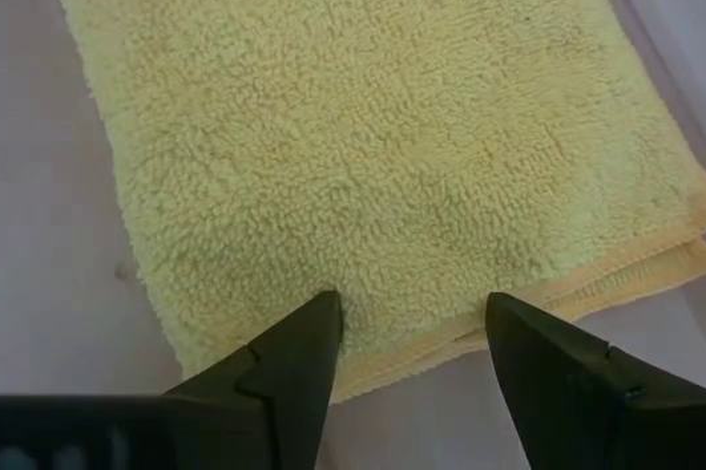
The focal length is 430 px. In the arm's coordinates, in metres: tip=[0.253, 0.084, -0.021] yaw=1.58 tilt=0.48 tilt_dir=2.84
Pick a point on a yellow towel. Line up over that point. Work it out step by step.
Yellow towel: at (410, 150)
Spot straight below the gripper: (414, 307)
Gap right in the picture ≈ -0.001 m
Gap up in the picture ≈ 0.040 m
Picture right, in the arm's axes = (cos(yaw), sin(yaw)) = (cos(1.58), sin(1.58)) = (-0.009, 1.000)
Picture up, in the arm's axes = (-sin(yaw), cos(yaw)) = (-1.000, -0.009)
Move = gap right * picture right + gap up * picture up = -0.001 * (-0.009, 1.000) + 0.040 * (-1.000, -0.009) = (-0.040, -0.001) m
Goal = tip + move = (0.253, 0.084) + (-0.040, -0.001) = (0.213, 0.083) m
Distance to move = sqrt((-0.040)^2 + (-0.001)^2) = 0.040 m
Lined up to begin with (within 0.02 m)? 0.040 >= 0.02, so no
